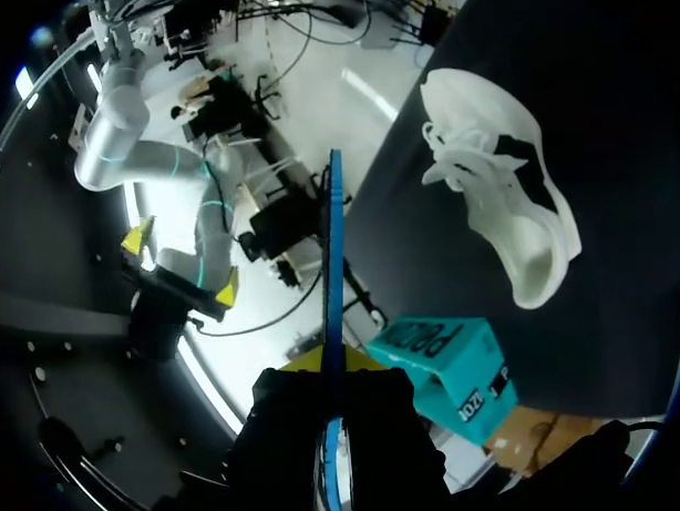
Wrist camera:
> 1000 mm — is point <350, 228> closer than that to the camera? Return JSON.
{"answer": true}
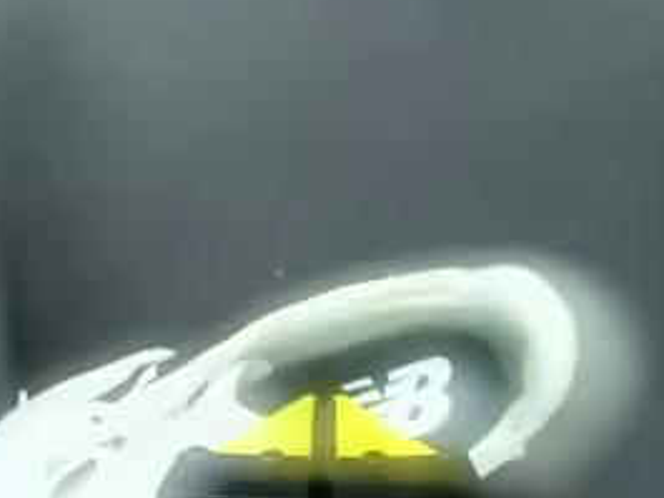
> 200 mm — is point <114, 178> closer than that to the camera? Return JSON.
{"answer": false}
